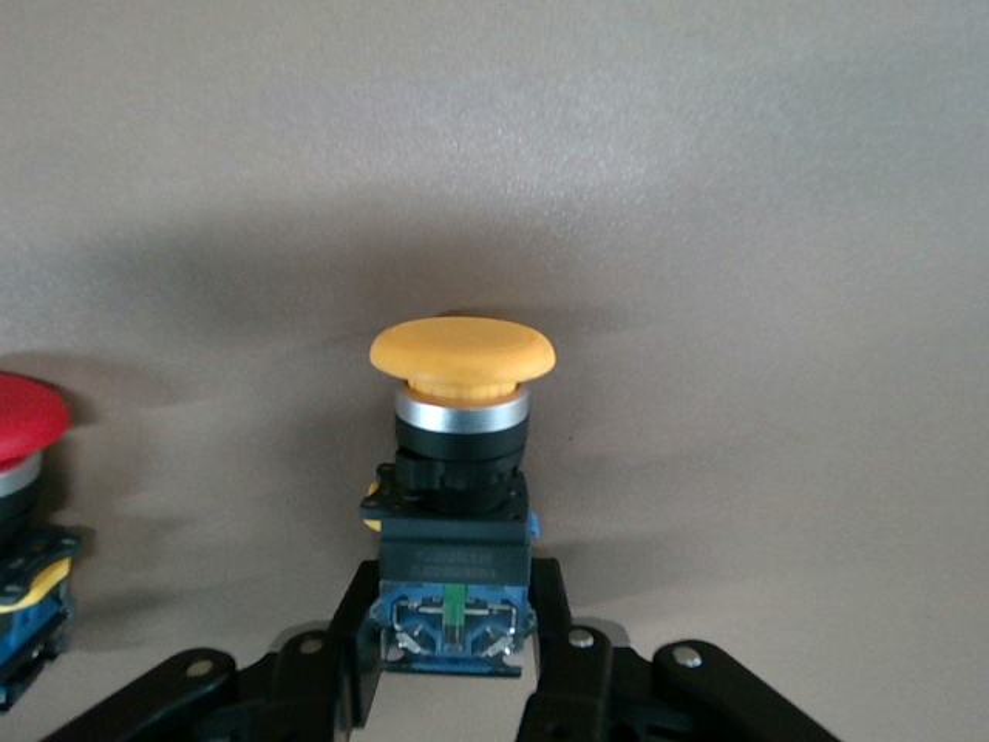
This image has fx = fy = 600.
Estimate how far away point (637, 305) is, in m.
0.147
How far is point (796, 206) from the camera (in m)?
0.143
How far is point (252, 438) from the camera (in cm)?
14.9
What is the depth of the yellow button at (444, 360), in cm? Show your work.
Real span ≈ 4.0 cm
Edge pixels: (371, 360), (553, 360)
Apparent span = 553 - 371 = 182 px
Distance = focal length * real span / apparent span = 600 * 4.0 / 182 = 13.2 cm
